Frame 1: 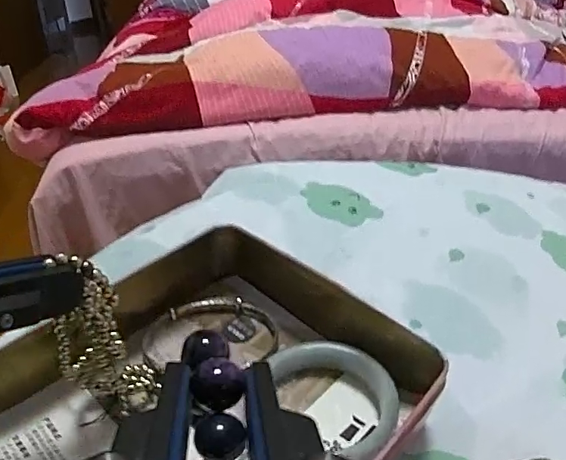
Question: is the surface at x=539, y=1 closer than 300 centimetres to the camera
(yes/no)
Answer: Yes.

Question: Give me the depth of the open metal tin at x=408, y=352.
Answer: 19.9 centimetres.

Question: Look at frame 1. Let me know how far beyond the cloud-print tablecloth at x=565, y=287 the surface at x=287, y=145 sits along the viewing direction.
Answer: 54.1 centimetres.

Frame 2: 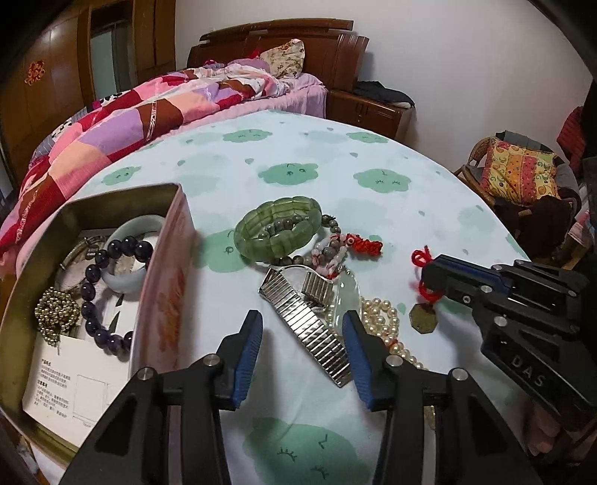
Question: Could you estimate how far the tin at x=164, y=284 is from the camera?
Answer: 11.0 centimetres.

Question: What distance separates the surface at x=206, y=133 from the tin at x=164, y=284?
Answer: 28.2 centimetres.

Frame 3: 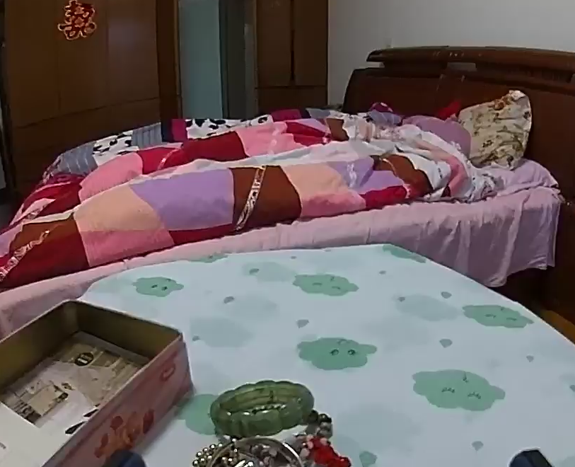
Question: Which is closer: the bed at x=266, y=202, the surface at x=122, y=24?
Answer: The bed at x=266, y=202.

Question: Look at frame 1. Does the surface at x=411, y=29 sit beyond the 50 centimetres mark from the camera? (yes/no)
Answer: Yes.

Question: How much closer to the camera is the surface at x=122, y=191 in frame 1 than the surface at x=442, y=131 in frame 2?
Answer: 48.1 centimetres.

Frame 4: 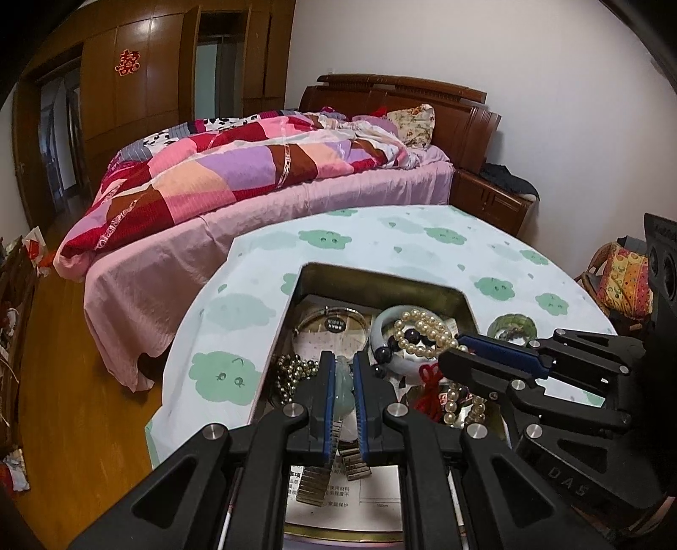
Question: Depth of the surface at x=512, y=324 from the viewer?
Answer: 23.1 centimetres.

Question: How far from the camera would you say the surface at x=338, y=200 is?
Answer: 92.7 centimetres.

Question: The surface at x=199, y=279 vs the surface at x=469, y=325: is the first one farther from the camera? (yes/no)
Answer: Yes.

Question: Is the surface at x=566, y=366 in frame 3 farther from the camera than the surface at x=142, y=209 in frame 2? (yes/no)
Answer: Yes.

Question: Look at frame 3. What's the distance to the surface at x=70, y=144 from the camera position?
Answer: 300.7 centimetres.

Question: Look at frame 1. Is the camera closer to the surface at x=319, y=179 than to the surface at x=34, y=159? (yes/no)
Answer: Yes.

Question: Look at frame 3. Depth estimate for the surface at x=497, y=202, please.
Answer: 134.8 centimetres.

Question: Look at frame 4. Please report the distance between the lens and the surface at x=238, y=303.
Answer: 22.7 centimetres.

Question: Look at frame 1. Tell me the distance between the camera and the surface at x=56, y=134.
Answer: 80.3 centimetres.

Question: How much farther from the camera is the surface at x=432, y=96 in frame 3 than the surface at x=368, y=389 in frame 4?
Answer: 209.8 centimetres.

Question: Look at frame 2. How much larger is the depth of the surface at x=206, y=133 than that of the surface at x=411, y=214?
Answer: 8.5 centimetres.

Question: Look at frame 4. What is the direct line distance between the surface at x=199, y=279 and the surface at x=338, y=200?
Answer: 56.1 centimetres.

